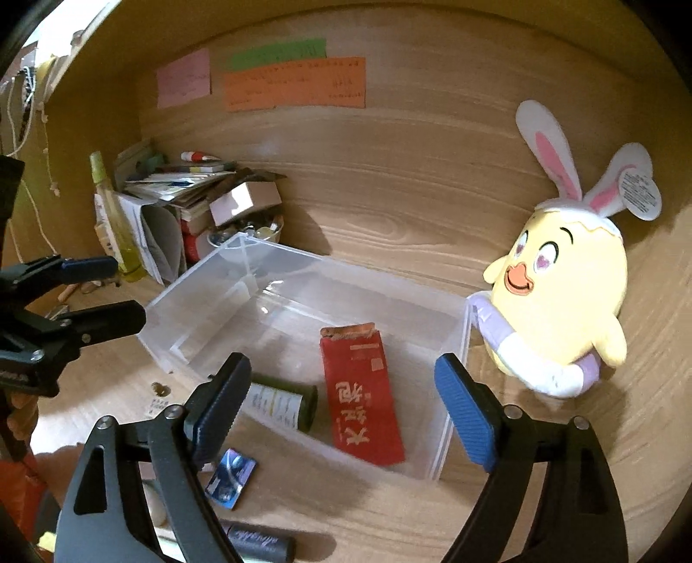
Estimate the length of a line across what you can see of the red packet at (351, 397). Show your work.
True span ≈ 5.5 cm
Endpoints: (327, 401), (392, 391)
Span in pixels = √((392 - 327)² + (401 - 391)²) = 66 px
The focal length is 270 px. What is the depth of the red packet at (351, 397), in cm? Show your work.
Distance = focal length × true span / span in pixels = 270 × 5.5 / 66 = 22.5 cm
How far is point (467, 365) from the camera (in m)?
0.25
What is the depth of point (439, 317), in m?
0.24
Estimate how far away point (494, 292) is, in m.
0.23
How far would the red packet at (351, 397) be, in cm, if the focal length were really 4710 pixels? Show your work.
Distance = focal length × true span / span in pixels = 4710 × 5.5 / 66 = 392.5 cm
